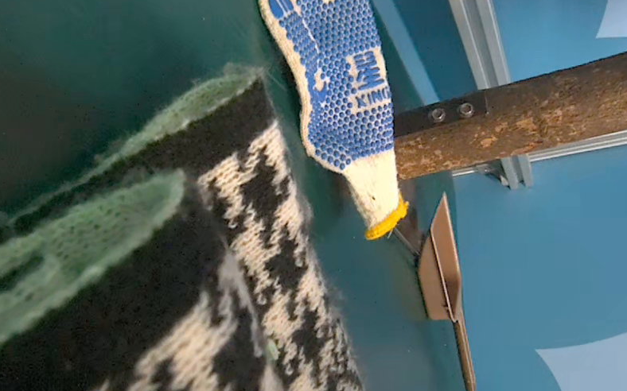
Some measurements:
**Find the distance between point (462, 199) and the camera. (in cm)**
79cm

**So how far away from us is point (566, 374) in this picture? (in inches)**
27in

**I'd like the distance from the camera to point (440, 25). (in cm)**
50cm

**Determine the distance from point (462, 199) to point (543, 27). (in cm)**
27cm

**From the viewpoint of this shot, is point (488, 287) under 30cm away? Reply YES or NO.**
NO

